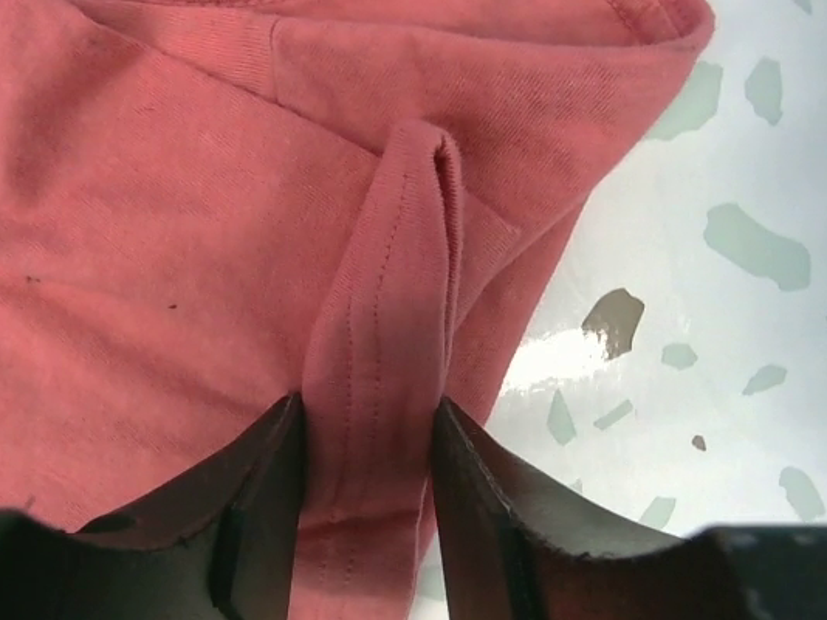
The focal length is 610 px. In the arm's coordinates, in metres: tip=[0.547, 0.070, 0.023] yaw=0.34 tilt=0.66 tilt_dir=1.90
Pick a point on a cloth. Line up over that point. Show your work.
Cloth: pixel (178, 189)
Where the gripper would land: (366, 411)
Offset right in the picture ≈ -0.044 m
Offset up in the picture ≈ 0.054 m
Picture right, in the arm's axes = (cos(yaw), sin(yaw)) = (cos(0.34), sin(0.34)) = (0.943, 0.333)
Picture up, in the arm's axes = (-sin(yaw), cos(yaw)) = (-0.333, 0.943)
Move = offset right × picture right + offset up × picture up = -0.044 × (0.943, 0.333) + 0.054 × (-0.333, 0.943) = (-0.059, 0.036) m
Goal = tip + move = (0.547, 0.070) + (-0.059, 0.036) = (0.488, 0.106) m
Distance to move = √((-0.059)² + 0.036²) = 0.069 m
Already lined up (within 0.02 m)? 0.069 ≥ 0.02, so no
